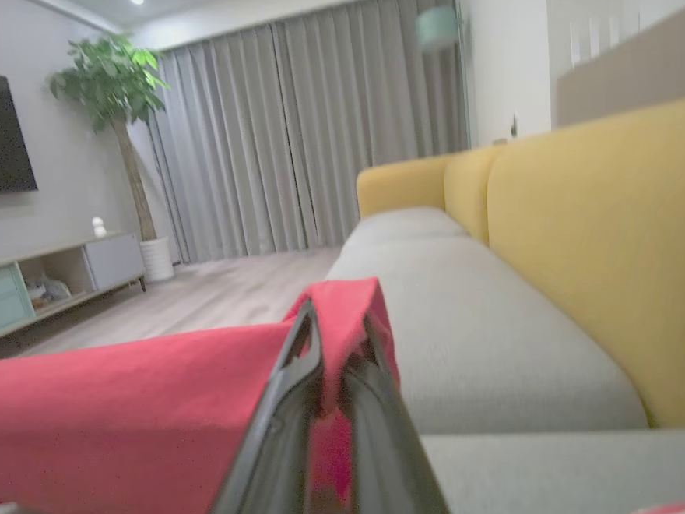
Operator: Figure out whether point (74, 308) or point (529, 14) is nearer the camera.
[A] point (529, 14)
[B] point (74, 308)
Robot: A
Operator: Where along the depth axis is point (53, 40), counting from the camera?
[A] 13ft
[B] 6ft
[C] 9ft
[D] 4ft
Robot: C
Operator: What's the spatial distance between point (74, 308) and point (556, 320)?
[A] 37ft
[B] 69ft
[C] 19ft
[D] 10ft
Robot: D
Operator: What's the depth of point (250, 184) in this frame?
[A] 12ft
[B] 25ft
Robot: A
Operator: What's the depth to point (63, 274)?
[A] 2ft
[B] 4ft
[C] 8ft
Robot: C
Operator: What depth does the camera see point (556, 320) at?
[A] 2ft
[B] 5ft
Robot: A
